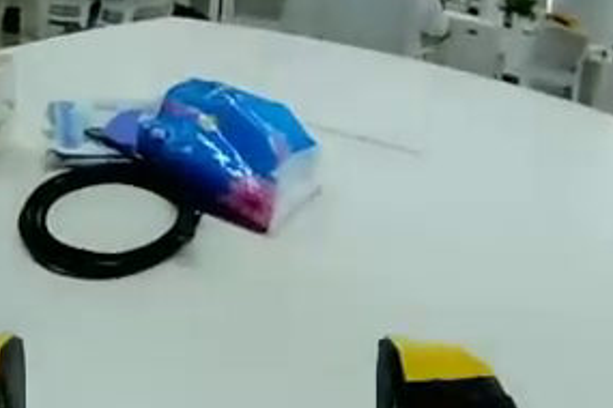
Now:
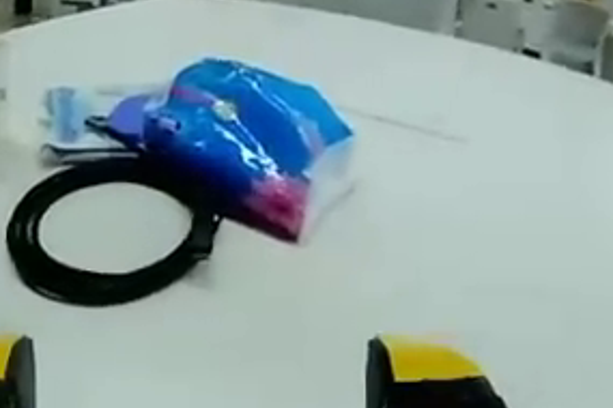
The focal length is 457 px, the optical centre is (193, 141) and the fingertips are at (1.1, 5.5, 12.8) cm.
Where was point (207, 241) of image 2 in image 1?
[190, 229]
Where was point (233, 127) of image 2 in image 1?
[214, 137]
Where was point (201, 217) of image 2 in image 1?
[184, 212]
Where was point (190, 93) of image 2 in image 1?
[177, 108]
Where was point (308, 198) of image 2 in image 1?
[276, 196]
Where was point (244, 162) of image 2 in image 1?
[222, 166]
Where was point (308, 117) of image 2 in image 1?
[278, 129]
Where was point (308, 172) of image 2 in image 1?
[275, 174]
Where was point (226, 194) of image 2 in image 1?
[207, 193]
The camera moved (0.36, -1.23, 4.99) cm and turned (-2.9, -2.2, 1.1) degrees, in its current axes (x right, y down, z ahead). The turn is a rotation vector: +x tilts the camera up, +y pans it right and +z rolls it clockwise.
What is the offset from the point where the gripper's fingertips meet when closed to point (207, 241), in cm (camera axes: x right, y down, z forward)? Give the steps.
Same point in image 1: (190, 229)
Lens distortion: small
Corrected for the turn = (190, 229) rotated by (2.9, 2.2, -1.1) degrees = (209, 205)
Shift in y = 205 - 241 = -36 px
Pixels from centre = 205 - 141 = 64 px
Depth = (focal length * move down - pixels from centre * move ahead) / shift = (457 * (-1.23) - 64 * 4.99) / (-36) = (-562.11 - 319.36) / (-36) = -881.47 / (-36) = 24.5 cm
Right of the camera = (x - centre x) * depth / focal length = (207 - 193) * 24.5 / 457 = 0.8 cm
Down from the camera = (y - centre y) * depth / focal length = (241 - 141) * 24.5 / 457 = 5.4 cm
From the fingertips = (right, down, depth) - fingertips = (0.8, 5.4, 24.5) - (1.1, 5.5, 12.8) = (-0.3, -0.1, 11.7) cm
Is that point where the fingertips would close? no
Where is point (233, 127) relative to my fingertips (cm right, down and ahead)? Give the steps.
Same point in image 1: (214, 137)
Lens distortion: small
Corrected for the turn = (214, 137) rotated by (2.9, 2.2, -1.1) degrees = (231, 113)
Shift in y = 113 - 127 = -14 px
Pixels from centre = 113 - 141 = -28 px
Depth = (focal length * move down - pixels from centre * move ahead) / shift = (457 * (-1.23) - (-28) * 4.99) / (-14) = (-562.11 - (-139.72)) / (-14) = -422.39 / (-14) = 30.2 cm
Right of the camera = (x - centre x) * depth / focal length = (233 - 193) * 30.2 / 457 = 2.6 cm
Down from the camera = (y - centre y) * depth / focal length = (127 - 141) * 30.2 / 457 = -0.9 cm
From the fingertips = (right, down, depth) - fingertips = (2.6, -0.9, 30.2) - (1.1, 5.5, 12.8) = (1.5, -6.4, 17.4) cm
Is that point where the fingertips would close? no
